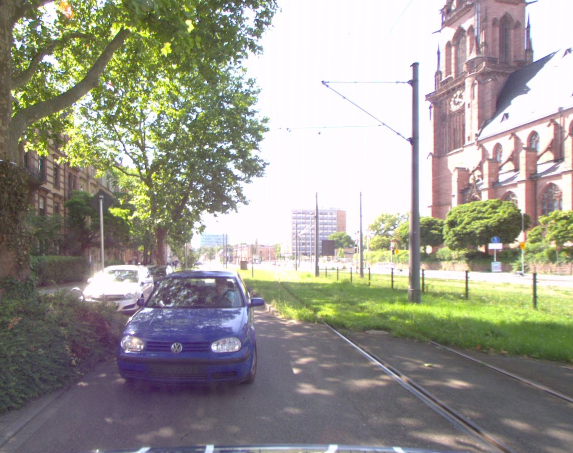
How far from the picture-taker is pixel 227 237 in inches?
2768

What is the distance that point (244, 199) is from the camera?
25.0 m

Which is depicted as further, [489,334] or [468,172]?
[468,172]

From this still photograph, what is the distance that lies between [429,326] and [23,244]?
8.31m

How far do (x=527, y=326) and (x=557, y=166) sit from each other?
54.2m

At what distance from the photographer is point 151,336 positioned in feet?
13.3

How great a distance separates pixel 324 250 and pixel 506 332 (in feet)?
213

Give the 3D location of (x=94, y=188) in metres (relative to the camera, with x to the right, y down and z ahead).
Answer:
(-24.99, -4.99, 43.68)

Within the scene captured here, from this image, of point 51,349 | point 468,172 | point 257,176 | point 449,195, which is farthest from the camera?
point 449,195

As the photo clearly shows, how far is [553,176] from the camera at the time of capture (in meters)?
53.6

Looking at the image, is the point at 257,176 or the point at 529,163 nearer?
the point at 257,176

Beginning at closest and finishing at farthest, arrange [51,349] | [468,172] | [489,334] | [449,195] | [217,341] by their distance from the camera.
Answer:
[217,341]
[51,349]
[489,334]
[468,172]
[449,195]

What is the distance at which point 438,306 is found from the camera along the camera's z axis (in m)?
12.8

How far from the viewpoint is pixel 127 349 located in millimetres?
3785

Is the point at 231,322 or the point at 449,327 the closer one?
the point at 231,322

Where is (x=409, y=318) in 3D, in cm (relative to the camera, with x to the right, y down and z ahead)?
(291, 234, 982)

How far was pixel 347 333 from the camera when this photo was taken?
8288 mm

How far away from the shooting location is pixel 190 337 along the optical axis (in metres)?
4.06

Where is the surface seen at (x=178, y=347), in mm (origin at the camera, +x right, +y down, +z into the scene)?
(-1241, 1369, 3873)

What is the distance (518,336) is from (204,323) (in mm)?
6578

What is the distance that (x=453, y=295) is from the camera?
1681 cm

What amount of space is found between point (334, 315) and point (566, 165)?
5155cm

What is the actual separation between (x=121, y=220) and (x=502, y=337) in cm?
2594
